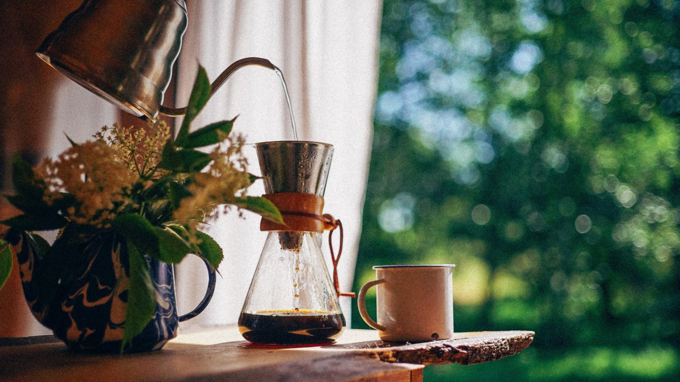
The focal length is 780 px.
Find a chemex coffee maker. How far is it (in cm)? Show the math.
Pixel: (294, 253)
Edges: (292, 342), (298, 141)
Size in pixels = √((298 - 292)² + (342 - 141)²) = 201 px
Real size ≈ 21.5 cm
Distance = focal length · real size / size in pixels = 780 · 21.5 / 201 = 83.4 cm
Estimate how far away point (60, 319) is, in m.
0.730
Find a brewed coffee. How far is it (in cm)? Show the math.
Pixel: (290, 327)
Edges: (239, 327), (345, 325)
Size in pixels = √((345 - 239)² + (327 - 325)²) = 106 px
Real size ≈ 10.9 cm
Distance = focal length · real size / size in pixels = 780 · 10.9 / 106 = 80.2 cm
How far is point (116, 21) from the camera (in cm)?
77.2
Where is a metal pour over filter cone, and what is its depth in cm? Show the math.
Pixel: (294, 173)
Edges: (293, 248), (294, 141)
Size in pixels = √((294 - 293)² + (248 - 141)²) = 107 px
Real size ≈ 11.5 cm
Distance = focal length · real size / size in pixels = 780 · 11.5 / 107 = 83.8 cm
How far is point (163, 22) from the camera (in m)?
0.802
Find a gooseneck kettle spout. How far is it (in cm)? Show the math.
Pixel: (222, 80)
Edges: (160, 113), (266, 58)
Size in pixels = √((266 - 160)² + (113 - 58)²) = 119 px
Real size ≈ 13.5 cm
Distance = focal length · real size / size in pixels = 780 · 13.5 / 119 = 88.5 cm
